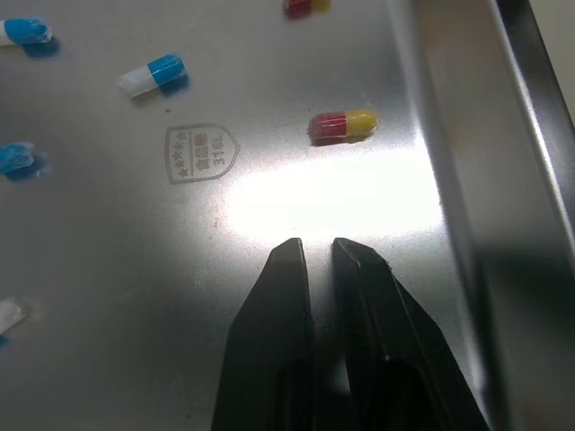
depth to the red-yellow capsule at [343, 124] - 0.106 metres
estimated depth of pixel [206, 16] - 0.123 metres
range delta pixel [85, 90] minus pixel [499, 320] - 0.027 metres
